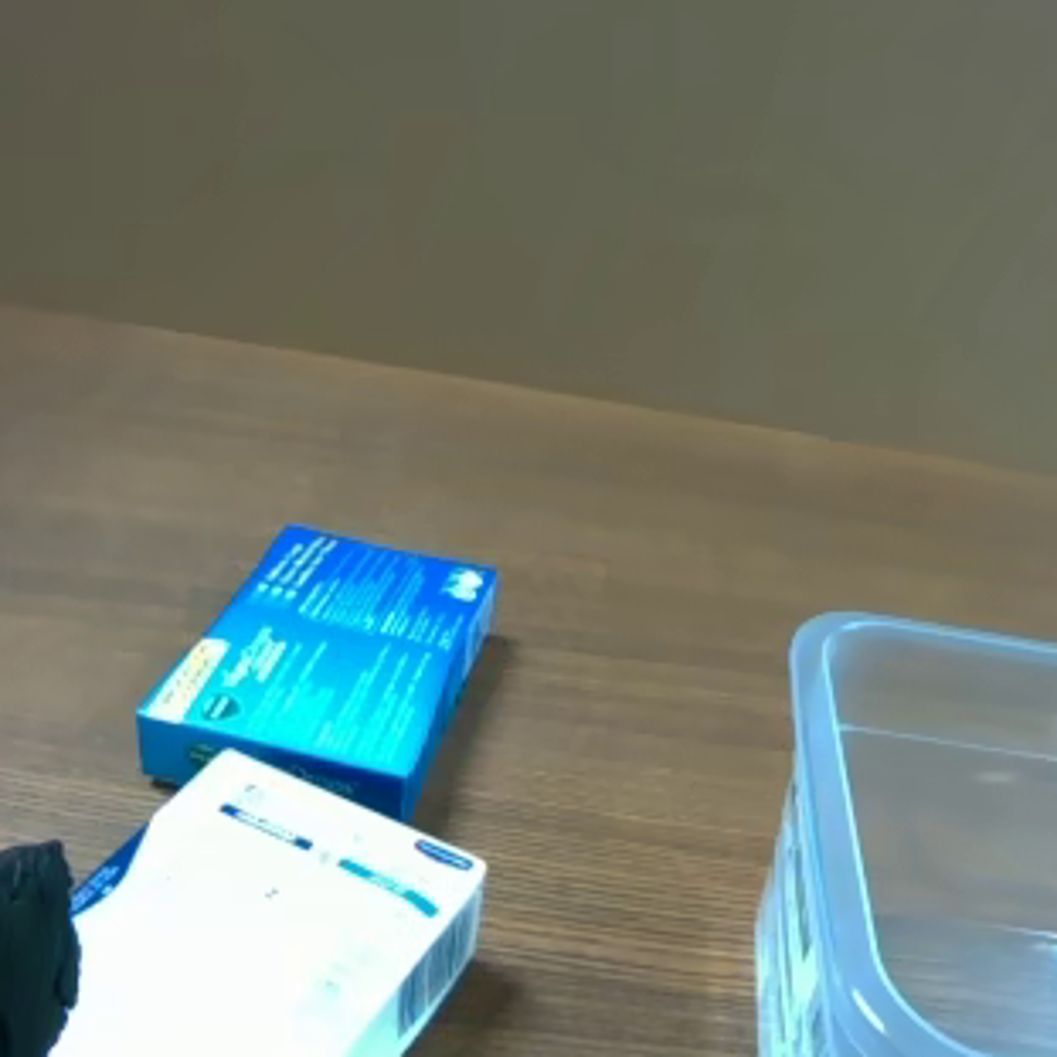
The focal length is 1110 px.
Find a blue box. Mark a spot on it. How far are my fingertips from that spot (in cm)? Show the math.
Where the fingertips would meet: pixel (606, 903), depth: about 9.5 cm
Blue box: pixel (321, 678), depth: about 34.4 cm
Ahead = object depth - fingertip depth = 34.4 - 9.5 = 24.9 cm
Right of the fingertips: about -9.1 cm
Down from the fingertips: about 1.8 cm
Straight-line distance = sqrt(ahead^2 + right^2 + down^2) = sqrt(24.9^2 + (-9.1)^2 + 1.8^2) = 26.6 cm
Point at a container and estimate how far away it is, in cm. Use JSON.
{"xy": [1007, 763], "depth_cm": 29.8}
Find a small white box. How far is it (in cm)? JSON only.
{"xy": [276, 915], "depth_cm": 24.6}
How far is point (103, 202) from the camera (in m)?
0.606
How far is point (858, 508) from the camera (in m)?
0.569
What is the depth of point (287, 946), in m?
0.239
